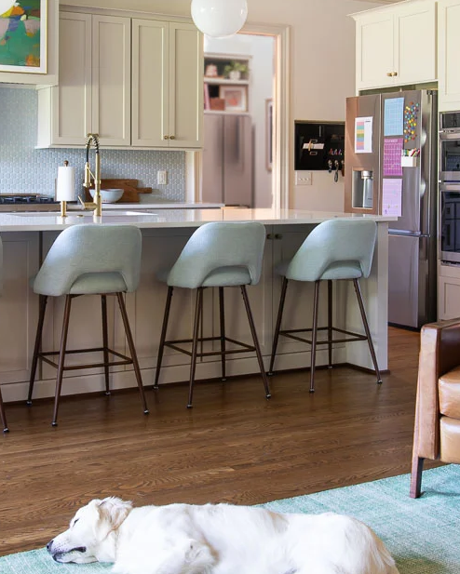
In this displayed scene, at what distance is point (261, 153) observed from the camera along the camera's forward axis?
10.2 meters

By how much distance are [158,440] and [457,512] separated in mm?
1245

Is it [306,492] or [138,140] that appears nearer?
[306,492]

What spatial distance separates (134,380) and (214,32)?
1.82 meters

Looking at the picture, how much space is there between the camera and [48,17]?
5906mm

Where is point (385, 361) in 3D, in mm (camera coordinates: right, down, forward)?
(850, 406, 4890)

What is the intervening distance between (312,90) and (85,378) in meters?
4.18

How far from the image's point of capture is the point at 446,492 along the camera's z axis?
304 centimetres

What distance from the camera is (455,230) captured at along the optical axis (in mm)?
5884

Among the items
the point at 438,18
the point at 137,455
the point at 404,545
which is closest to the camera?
the point at 404,545

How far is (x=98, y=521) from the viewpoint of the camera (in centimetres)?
227

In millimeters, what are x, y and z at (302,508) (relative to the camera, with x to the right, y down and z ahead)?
(227, 695, 2824)

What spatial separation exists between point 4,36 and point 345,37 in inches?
126

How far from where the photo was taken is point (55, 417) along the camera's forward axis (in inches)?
147

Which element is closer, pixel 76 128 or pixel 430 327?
pixel 430 327

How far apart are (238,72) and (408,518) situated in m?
8.02

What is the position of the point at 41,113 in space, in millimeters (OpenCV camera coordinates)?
(-1380, -1268, 6416)

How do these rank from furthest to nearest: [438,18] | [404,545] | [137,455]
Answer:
[438,18] > [137,455] > [404,545]

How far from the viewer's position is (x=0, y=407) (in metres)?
3.64

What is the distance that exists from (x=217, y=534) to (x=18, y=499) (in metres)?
0.99

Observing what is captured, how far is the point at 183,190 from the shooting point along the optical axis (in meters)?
7.11

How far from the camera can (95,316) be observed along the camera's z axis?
4243 mm

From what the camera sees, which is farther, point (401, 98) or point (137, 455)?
point (401, 98)
